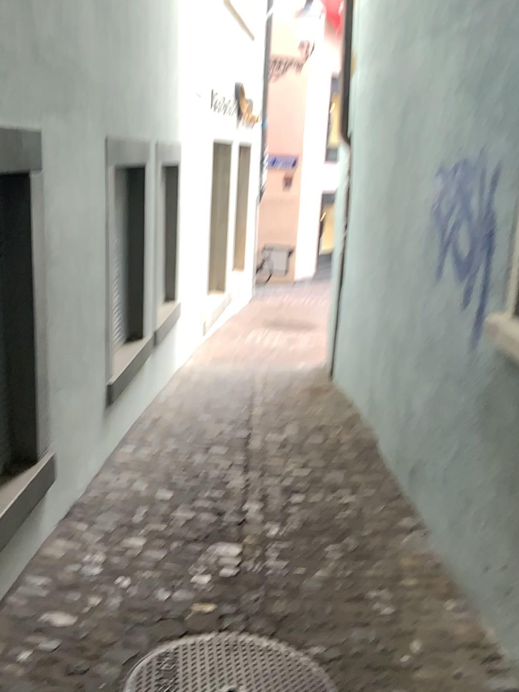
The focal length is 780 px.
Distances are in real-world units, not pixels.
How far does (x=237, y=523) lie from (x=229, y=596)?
0.70 m

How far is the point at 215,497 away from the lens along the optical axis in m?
4.09

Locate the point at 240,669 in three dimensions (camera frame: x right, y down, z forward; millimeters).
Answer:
(-63, 1084, 2565)

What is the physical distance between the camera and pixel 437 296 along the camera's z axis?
3796 millimetres

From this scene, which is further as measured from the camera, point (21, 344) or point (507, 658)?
point (21, 344)

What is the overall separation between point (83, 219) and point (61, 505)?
1.39m

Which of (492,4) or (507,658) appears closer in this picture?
(507,658)

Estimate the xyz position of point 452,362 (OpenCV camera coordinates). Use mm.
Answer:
(864, 76, 3508)

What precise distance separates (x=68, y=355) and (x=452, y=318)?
5.88 ft

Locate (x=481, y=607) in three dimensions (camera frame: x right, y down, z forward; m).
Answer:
(0.82, 0.97, 2.86)

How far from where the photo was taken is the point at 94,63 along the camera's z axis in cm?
398

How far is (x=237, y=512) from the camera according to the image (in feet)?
12.8

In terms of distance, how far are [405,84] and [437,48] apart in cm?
53

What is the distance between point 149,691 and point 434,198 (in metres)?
2.68

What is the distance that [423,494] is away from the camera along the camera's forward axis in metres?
3.82

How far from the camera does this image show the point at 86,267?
152 inches

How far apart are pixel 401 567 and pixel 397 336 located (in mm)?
1608

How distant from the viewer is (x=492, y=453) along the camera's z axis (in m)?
2.92

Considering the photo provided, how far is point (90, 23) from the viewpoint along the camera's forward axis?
12.6 feet

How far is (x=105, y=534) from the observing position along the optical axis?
3.54 meters
